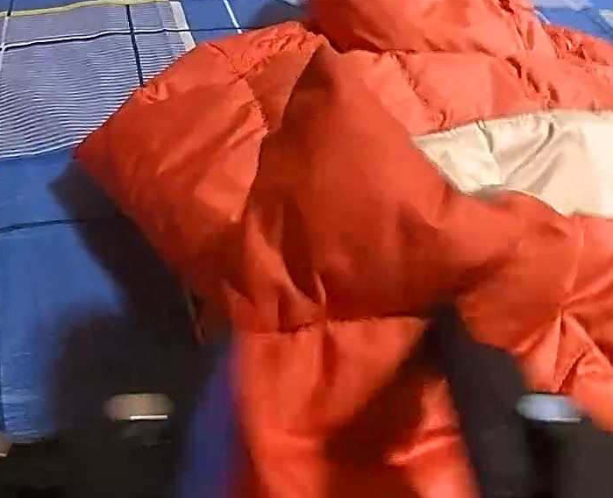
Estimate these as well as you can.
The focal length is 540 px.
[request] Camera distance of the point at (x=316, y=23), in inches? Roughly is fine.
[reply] 13 inches
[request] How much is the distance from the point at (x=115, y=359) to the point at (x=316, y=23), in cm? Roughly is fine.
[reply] 25 centimetres
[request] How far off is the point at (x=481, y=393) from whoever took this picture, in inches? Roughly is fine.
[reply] 3 inches
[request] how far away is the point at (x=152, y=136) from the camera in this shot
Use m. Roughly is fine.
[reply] 0.20 metres
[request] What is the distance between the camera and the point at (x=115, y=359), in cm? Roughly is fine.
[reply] 23 centimetres
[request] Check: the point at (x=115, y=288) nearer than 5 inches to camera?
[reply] no
